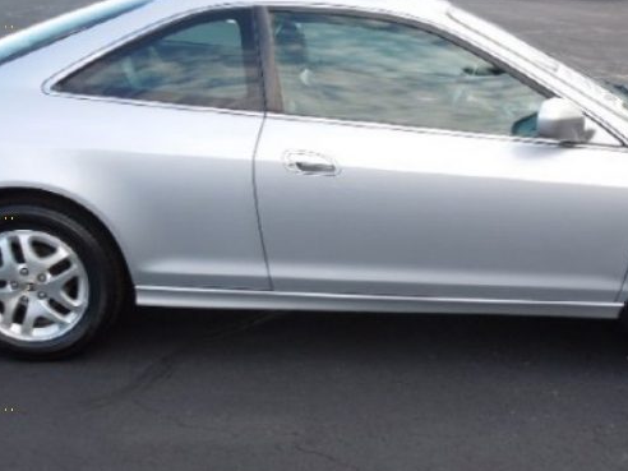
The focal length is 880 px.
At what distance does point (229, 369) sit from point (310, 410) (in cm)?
50

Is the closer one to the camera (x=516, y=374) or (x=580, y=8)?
(x=516, y=374)

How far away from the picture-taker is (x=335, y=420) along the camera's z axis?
10.9 ft

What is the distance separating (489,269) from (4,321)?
6.66 feet

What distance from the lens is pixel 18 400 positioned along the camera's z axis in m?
3.49

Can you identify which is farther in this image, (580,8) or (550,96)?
(580,8)

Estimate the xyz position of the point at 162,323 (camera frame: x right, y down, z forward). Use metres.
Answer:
(-0.71, 0.42, 4.20)

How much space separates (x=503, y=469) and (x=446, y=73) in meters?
1.61

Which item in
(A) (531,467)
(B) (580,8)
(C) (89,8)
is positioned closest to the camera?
(A) (531,467)

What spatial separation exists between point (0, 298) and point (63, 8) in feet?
62.6

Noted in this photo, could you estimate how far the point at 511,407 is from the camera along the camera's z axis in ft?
11.2

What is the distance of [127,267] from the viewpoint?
145 inches

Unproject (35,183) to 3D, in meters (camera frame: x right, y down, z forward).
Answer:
(-1.10, -0.21, 3.53)

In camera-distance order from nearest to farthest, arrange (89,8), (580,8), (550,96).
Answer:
(550,96)
(89,8)
(580,8)

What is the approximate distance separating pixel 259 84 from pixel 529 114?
1.11 m

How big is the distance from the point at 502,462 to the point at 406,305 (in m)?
0.82

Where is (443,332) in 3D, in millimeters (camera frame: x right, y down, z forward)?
(611, 456, 4095)

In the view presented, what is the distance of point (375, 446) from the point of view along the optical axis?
3.15 meters

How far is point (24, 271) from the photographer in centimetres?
366

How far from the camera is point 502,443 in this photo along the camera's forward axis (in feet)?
10.3

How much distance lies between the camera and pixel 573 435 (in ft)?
10.5

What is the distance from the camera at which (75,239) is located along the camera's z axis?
11.8ft

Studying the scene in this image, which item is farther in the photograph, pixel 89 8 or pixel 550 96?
pixel 89 8
